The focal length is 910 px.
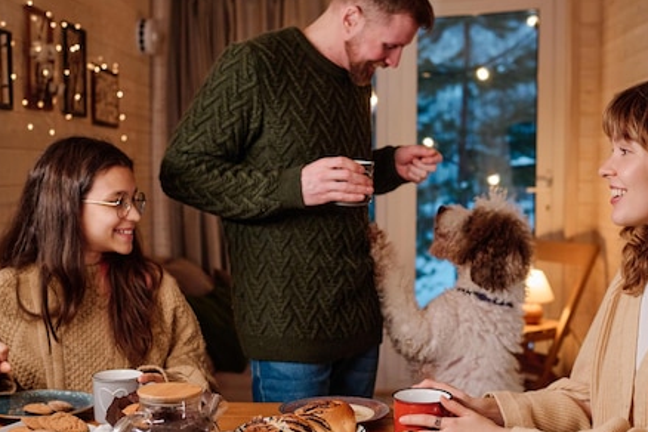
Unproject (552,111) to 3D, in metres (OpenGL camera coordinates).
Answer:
(1.29, 0.59, -5.11)

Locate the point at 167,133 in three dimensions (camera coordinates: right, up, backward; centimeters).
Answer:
(-92, 49, -548)

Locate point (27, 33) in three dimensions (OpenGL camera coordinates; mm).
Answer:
(-1181, 727, -3737)

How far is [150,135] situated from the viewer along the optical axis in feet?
18.1

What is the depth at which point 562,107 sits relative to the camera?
508 centimetres

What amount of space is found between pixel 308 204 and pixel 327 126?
0.86 ft

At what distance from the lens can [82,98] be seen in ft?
14.3

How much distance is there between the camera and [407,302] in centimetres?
275

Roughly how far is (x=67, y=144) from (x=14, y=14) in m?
1.66

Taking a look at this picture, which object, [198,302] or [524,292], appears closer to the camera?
[524,292]

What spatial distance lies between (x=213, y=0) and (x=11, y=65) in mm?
1986

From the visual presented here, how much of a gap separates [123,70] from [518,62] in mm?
2213

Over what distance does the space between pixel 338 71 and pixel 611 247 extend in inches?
112

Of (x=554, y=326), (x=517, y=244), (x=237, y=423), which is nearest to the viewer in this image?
(x=237, y=423)

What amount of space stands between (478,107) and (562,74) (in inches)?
20.4

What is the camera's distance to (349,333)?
2211 millimetres

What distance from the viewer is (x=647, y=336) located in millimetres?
1613

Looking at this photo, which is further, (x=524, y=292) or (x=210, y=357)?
(x=210, y=357)

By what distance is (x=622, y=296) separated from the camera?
172 centimetres

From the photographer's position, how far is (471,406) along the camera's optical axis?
1.67m

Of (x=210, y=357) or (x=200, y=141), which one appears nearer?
(x=200, y=141)

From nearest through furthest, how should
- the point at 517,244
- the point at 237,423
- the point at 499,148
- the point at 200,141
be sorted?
the point at 237,423 < the point at 200,141 < the point at 517,244 < the point at 499,148

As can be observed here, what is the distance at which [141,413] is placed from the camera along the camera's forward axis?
4.47 feet
